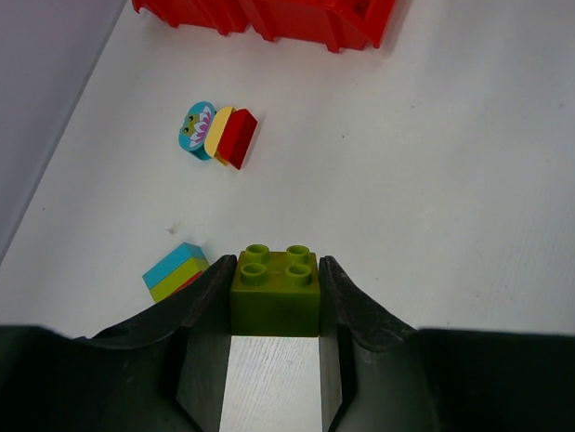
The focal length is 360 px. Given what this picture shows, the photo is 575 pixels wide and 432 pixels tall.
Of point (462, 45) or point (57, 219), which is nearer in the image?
point (462, 45)

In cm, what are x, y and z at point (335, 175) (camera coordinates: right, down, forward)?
(5.2, -4.4, 38.9)

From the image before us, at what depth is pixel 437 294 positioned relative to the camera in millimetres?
330

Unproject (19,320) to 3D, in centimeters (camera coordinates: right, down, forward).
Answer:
(-36.6, 14.2, 48.7)

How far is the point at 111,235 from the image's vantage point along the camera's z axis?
46.9 centimetres

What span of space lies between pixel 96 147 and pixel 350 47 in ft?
1.216

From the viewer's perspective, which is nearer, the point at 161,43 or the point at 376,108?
the point at 376,108

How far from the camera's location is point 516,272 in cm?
31.4

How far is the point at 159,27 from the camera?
53.1 cm

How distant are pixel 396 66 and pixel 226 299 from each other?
1.191ft

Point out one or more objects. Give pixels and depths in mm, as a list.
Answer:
- green brick (274, 294): 120 mm
- red tray (300, 18): 396 mm

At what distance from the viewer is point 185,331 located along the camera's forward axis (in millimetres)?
76

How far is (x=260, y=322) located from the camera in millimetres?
125

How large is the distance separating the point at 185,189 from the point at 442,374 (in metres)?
0.441

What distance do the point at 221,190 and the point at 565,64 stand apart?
36.8 centimetres

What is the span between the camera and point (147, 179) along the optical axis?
471 millimetres

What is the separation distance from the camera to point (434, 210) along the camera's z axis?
1.142 ft

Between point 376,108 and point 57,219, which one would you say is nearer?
point 376,108
